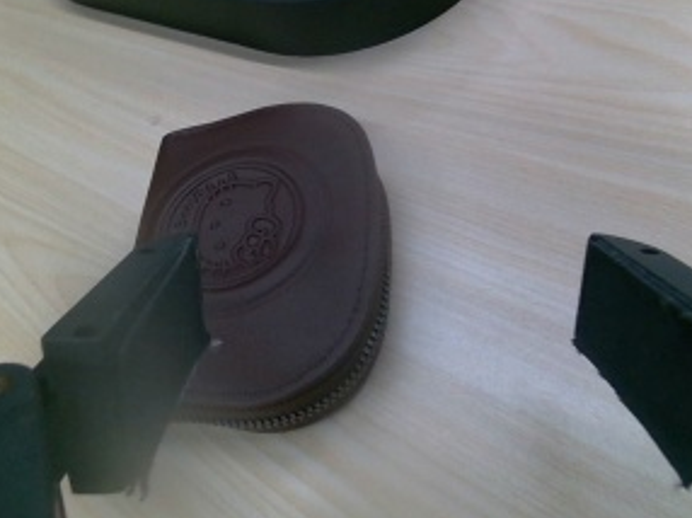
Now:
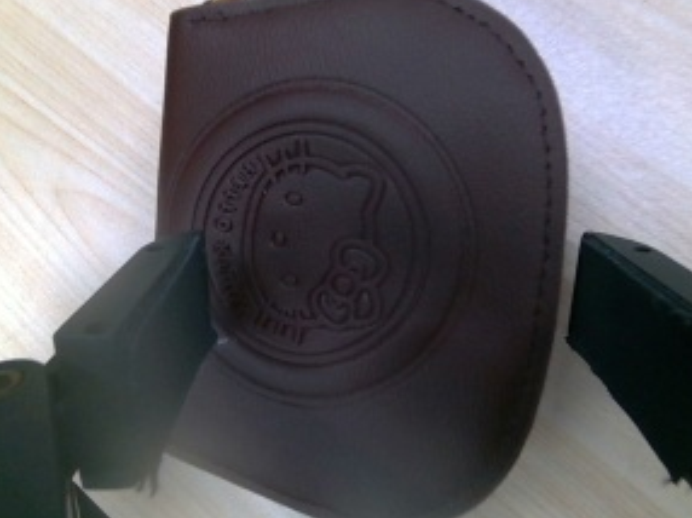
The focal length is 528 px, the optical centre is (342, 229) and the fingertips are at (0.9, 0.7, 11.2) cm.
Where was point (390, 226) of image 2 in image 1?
[281, 205]
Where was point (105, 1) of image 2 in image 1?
[120, 165]
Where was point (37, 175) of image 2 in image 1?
[44, 271]
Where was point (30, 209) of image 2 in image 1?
[31, 294]
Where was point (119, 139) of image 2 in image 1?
[113, 237]
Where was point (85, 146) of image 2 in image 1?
[86, 246]
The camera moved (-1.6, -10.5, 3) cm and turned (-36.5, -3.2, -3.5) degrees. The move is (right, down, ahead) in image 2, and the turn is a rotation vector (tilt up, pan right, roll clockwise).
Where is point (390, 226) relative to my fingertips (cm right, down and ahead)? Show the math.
Match in image 1: (281, 205)
Lens distortion: small
Without the rotation = (281, 205) rotated by (36.5, 3.2, 3.5) degrees = (313, -203)
Shift in y = -203 - 226 = -429 px
Pixels from centre = -203 - 229 = -432 px
Depth = (focal length · move down - pixels from centre · move ahead) / shift = (528 · (-10.5) - (-432) · 3) / (-429) = (-5544 - (-1296)) / (-429) = -4248 / (-429) = 9.9 cm
Right of the camera = (x - centre x) · depth / focal length = (390 - 342) · 9.9 / 528 = 0.9 cm
Down from the camera = (y - centre y) · depth / focal length = (226 - 229) · 9.9 / 528 = -0.1 cm
Offset = (right, down, depth) - fingertips = (0.9, -0.1, 9.9) - (0.9, 0.7, 11.2) = (0.0, -0.8, -1.3) cm
Between the fingers? maybe
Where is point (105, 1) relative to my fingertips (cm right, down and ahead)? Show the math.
Match in image 1: (120, 165)
Lens distortion: small
Without the rotation = (120, 165) rotated by (36.5, 3.2, 3.5) degrees = (98, -282)
Shift in y = -282 - 1 = -283 px
Pixels from centre = -282 - 229 = -511 px
Depth = (focal length · move down - pixels from centre · move ahead) / shift = (528 · (-10.5) - (-511) · 3) / (-283) = (-5544 - (-1533)) / (-283) = -4011 / (-283) = 14.2 cm
Right of the camera = (x - centre x) · depth / focal length = (105 - 342) · 14.2 / 528 = -6.4 cm
Down from the camera = (y - centre y) · depth / focal length = (1 - 229) · 14.2 / 528 = -6.1 cm
Offset = (right, down, depth) - fingertips = (-6.4, -6.1, 14.2) - (0.9, 0.7, 11.2) = (-7.3, -6.8, 3.0) cm
Between the fingers? no
